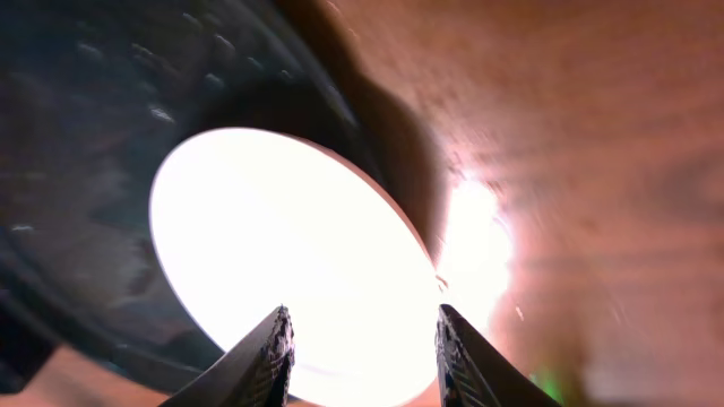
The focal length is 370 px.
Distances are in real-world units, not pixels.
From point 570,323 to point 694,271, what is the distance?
0.065 metres

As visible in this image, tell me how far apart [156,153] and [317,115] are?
107mm

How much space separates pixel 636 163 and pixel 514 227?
61 mm

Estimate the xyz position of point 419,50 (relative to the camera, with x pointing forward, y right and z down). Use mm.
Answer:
(164, 27, -68)

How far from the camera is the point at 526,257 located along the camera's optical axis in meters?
0.199

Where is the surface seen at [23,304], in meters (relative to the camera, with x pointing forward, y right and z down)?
(0.331, -0.305, 0.094)

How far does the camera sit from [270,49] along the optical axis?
17.5cm

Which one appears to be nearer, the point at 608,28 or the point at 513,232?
the point at 608,28

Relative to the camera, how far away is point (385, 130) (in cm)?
18.4

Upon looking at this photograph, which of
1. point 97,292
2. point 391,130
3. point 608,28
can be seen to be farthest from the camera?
point 97,292

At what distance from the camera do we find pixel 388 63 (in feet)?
0.555

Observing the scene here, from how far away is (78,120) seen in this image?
223 millimetres

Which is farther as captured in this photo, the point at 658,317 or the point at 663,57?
the point at 658,317

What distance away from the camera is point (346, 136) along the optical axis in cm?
18.8

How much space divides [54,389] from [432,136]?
1.644ft

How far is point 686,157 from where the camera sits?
0.158m

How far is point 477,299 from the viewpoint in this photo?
22.0 centimetres
